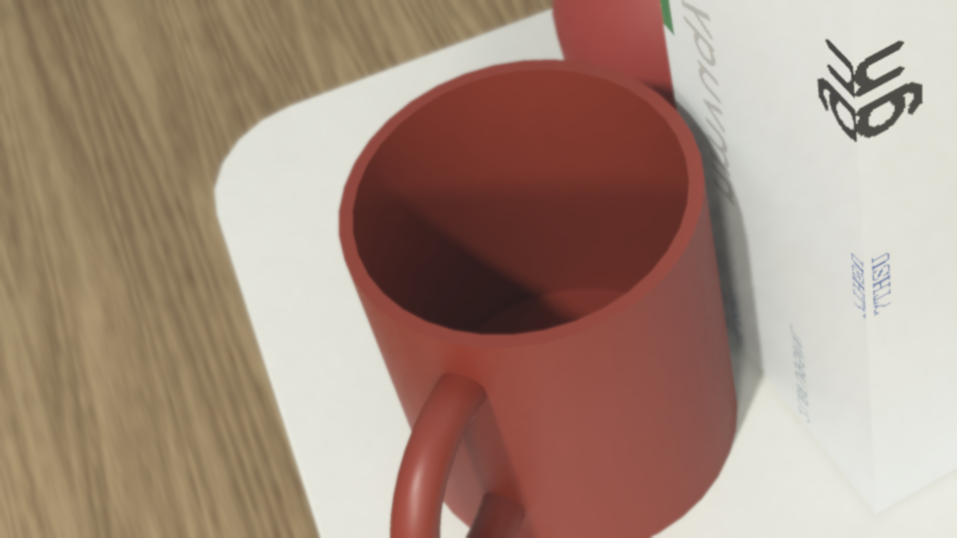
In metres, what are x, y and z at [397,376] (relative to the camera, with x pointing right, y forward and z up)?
(-0.017, 0.408, -0.022)

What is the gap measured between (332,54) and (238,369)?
19.2cm

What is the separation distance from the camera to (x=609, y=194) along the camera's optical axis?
44.3cm

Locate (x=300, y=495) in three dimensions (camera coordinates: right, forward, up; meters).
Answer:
(-0.076, 0.840, -0.097)

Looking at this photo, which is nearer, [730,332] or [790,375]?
[790,375]

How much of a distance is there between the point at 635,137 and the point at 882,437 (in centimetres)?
8.1

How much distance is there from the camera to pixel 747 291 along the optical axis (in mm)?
435

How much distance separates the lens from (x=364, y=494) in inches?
17.97

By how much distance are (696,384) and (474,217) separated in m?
0.069

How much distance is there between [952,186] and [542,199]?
0.118 metres

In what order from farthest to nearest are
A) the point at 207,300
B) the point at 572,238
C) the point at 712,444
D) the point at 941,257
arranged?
the point at 207,300, the point at 572,238, the point at 712,444, the point at 941,257

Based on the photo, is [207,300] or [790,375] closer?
[790,375]

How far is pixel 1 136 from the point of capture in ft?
3.300

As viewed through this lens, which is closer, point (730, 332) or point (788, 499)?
point (788, 499)

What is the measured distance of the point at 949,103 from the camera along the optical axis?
0.336 m

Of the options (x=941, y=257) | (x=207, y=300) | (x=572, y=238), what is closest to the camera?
(x=941, y=257)

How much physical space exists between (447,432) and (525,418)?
22 millimetres

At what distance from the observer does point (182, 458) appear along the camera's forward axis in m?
0.863

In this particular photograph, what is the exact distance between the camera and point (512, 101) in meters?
0.423

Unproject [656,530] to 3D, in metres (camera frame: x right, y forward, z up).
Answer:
(0.039, 0.434, -0.058)

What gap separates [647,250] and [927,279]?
0.093 metres

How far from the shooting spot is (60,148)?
99.3cm

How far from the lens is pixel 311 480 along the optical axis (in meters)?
0.461
